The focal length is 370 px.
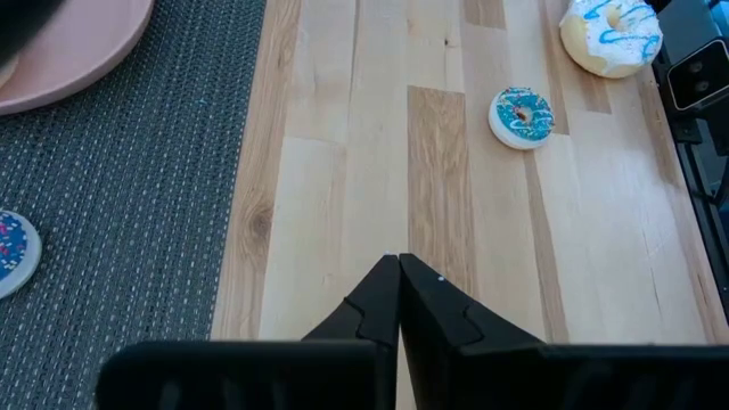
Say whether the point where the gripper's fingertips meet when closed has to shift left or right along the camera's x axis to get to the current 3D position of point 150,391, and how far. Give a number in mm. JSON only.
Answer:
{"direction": "left", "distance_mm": 31}

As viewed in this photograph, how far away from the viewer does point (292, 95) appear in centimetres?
26.4

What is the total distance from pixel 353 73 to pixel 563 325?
229 millimetres

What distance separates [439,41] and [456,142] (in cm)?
9.5

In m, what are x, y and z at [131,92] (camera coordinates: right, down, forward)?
(-0.158, -0.077, 0.245)

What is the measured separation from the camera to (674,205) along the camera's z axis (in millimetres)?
286

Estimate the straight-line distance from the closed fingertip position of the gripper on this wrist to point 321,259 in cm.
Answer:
12.5

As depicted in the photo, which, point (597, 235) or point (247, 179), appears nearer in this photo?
point (247, 179)

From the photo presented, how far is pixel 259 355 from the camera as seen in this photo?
3.5 centimetres

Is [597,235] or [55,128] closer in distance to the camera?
[55,128]

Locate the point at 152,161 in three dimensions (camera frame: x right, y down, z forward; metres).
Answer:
(-0.135, -0.030, 0.230)

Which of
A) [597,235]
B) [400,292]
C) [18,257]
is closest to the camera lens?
[400,292]

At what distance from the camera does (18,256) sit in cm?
18.7

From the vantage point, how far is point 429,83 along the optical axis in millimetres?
287

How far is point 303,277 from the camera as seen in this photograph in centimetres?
22.2

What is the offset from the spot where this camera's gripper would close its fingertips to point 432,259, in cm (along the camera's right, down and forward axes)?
(3.2, 1.4, 13.0)

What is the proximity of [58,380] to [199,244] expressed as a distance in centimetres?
9.3

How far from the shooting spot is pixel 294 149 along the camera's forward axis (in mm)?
250

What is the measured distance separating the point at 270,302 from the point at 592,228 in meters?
0.230

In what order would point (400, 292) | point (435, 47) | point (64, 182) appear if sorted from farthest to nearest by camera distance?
point (435, 47) → point (64, 182) → point (400, 292)

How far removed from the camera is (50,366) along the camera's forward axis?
186mm

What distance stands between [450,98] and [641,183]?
0.166 meters

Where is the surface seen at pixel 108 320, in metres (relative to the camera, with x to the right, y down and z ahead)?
(-0.140, 0.061, 0.197)

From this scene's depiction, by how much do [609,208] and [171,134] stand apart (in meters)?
0.316

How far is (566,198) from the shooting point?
272mm

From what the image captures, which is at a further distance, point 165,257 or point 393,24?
point 393,24

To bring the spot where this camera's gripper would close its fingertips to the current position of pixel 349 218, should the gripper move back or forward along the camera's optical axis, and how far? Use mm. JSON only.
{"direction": "forward", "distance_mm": 130}
